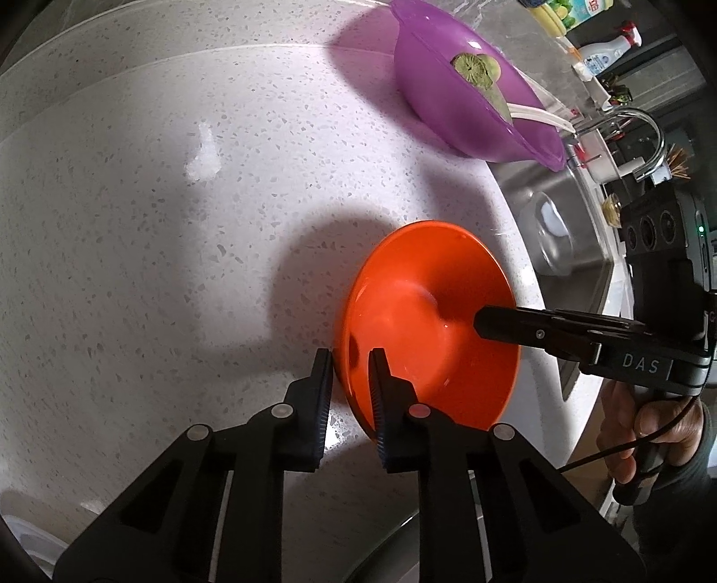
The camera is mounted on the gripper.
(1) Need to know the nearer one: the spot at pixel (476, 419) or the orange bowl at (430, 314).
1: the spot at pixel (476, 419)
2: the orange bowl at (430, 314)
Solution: 1
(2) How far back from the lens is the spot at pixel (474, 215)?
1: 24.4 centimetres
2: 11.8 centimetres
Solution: 1
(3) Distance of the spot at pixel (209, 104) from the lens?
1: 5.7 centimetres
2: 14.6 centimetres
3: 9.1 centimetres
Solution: 2
